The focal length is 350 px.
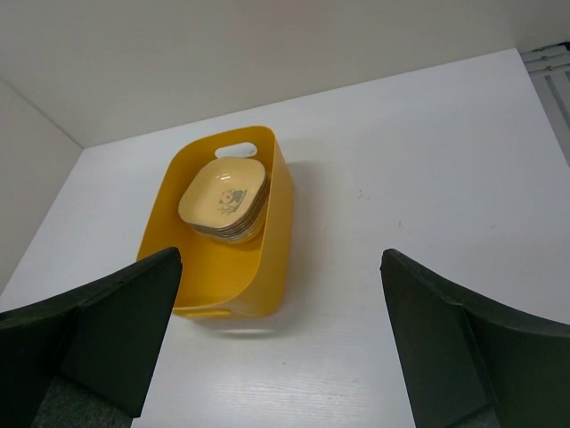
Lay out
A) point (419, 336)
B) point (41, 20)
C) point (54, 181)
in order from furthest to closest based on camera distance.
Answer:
point (54, 181) → point (41, 20) → point (419, 336)

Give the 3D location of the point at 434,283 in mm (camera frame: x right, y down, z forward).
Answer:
(41, 21, 101)

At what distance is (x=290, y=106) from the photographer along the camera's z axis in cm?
77.6

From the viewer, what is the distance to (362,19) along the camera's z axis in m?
0.62

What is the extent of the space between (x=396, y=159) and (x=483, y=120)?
15.5 cm

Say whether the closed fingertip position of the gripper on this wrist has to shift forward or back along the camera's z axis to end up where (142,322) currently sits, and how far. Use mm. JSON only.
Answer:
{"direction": "back", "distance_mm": 36}

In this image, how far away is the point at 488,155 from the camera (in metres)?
0.54

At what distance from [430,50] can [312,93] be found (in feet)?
0.82

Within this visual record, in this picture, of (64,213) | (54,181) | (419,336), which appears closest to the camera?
(419,336)

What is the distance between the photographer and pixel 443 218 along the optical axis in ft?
1.67

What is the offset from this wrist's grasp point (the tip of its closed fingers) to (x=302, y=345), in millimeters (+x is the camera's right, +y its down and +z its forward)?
(19, 164, 327)

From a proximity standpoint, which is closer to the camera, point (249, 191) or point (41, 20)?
point (249, 191)

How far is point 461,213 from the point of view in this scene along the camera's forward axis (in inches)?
19.80

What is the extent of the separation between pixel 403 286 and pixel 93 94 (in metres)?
0.93

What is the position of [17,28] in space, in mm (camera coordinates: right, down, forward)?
(-561, -371, 706)

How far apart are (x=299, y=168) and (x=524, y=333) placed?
1.999ft

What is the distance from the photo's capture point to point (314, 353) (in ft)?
1.52

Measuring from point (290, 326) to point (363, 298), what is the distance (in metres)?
0.11

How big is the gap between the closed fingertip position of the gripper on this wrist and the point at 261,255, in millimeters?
292

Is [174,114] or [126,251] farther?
[174,114]

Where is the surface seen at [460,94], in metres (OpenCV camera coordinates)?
(0.303, -0.212, 0.626)

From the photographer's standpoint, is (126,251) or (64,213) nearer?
(126,251)

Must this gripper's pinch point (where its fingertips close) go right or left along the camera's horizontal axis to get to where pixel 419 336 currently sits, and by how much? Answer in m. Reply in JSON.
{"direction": "right", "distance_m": 0.044}

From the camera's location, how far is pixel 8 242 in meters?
0.79

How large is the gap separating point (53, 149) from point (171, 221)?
0.58 m

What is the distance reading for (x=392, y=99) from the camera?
67.9 centimetres

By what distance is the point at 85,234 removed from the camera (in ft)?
2.54
